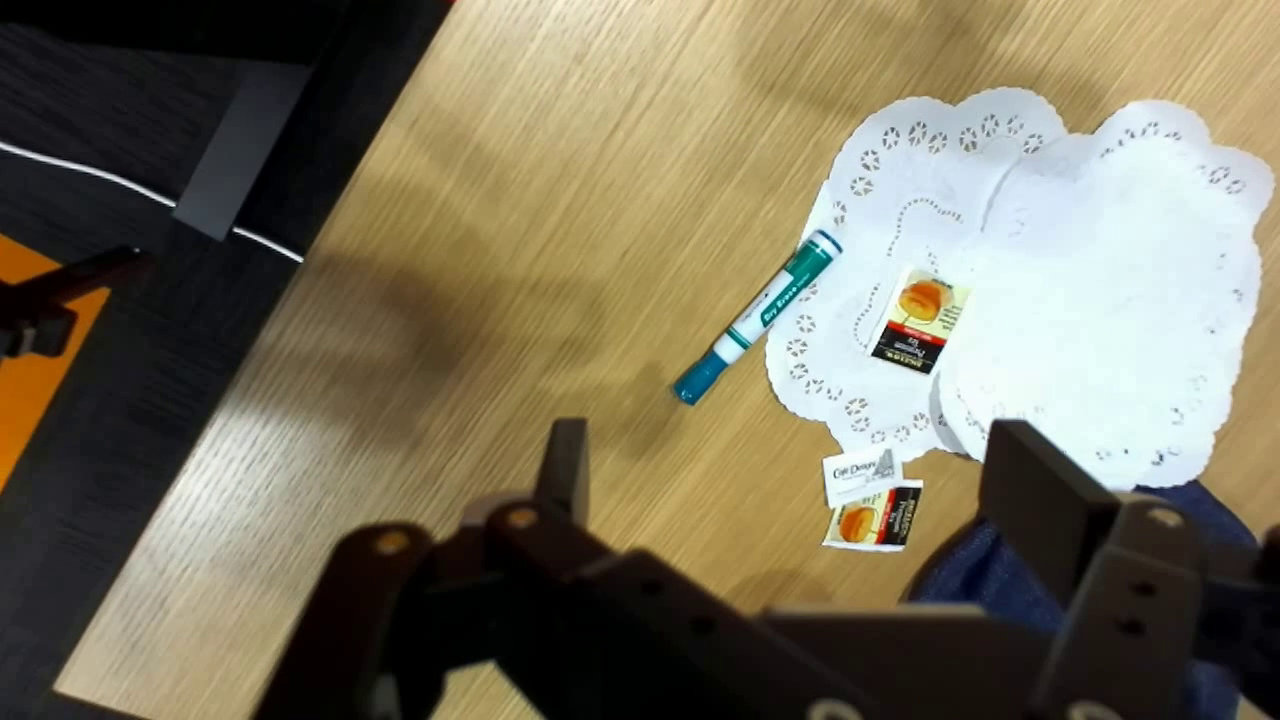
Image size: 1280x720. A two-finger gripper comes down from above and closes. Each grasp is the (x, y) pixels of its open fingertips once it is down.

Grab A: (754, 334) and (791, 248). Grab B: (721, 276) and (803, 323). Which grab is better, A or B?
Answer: B

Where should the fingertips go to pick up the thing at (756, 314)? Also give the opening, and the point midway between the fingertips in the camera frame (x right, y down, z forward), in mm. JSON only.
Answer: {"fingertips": [[727, 295], [770, 334]], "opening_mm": 38, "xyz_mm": [63, -28, 441]}

